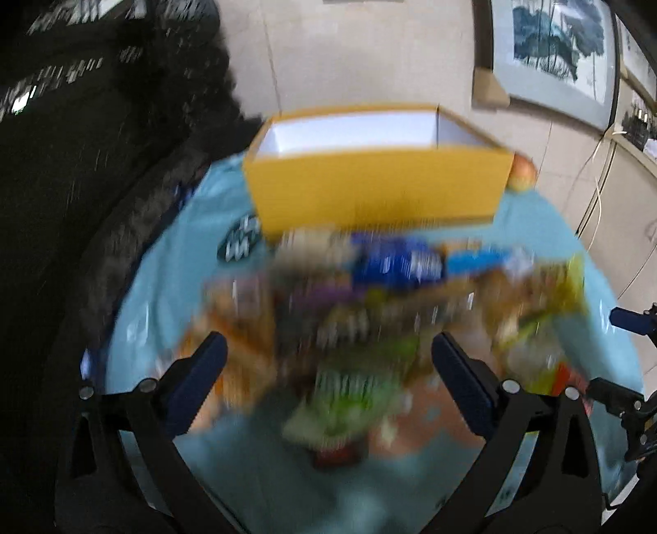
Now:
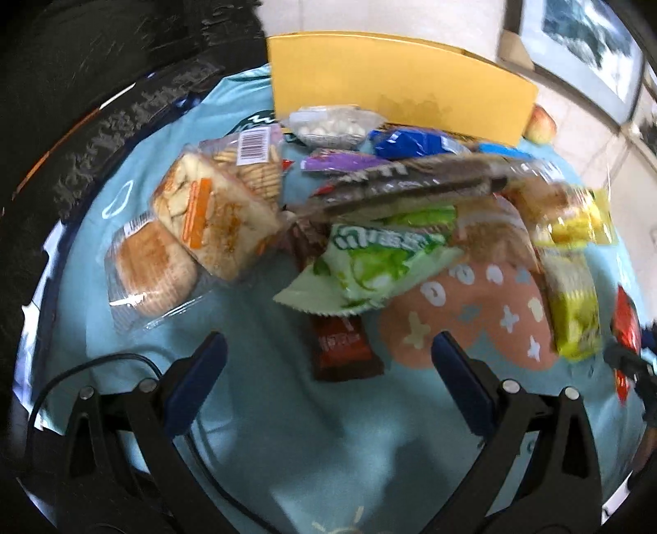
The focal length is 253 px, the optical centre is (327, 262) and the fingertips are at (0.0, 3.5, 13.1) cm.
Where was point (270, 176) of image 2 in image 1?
[265, 329]
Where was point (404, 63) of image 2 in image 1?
[374, 169]
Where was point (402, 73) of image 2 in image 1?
[374, 179]
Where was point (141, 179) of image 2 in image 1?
[155, 300]
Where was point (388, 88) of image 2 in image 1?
[362, 195]
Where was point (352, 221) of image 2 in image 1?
[333, 362]
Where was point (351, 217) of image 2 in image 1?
[331, 359]
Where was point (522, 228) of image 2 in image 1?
[484, 338]
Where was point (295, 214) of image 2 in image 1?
[288, 367]
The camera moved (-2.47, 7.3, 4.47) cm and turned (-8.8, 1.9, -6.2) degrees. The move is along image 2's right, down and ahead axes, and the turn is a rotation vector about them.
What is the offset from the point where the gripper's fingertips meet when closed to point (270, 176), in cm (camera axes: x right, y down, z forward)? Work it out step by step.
In image 1: (265, 329)
Lens distortion: too large to triangulate
Estimated depth ~ 16.7 cm
Right of the camera ~ -4.0 cm
Down from the camera ~ -6.0 cm
Offset = (right, down, depth) - fingertips = (-4.0, -6.0, 16.7) - (0.0, 3.5, 13.1) = (-4.0, -9.5, 3.6) cm
Would the fingertips close on that exact spot? no
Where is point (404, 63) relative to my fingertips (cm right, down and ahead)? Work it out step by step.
In image 1: (374, 169)
Lens distortion: too large to triangulate
Estimated depth ~ 18.9 cm
Right of the camera ~ 7.8 cm
Down from the camera ~ -20.1 cm
Offset = (right, down, depth) - fingertips = (7.8, -20.1, 18.9) - (0.0, 3.5, 13.1) = (7.8, -23.6, 5.8) cm
Would the fingertips close on that exact spot? no
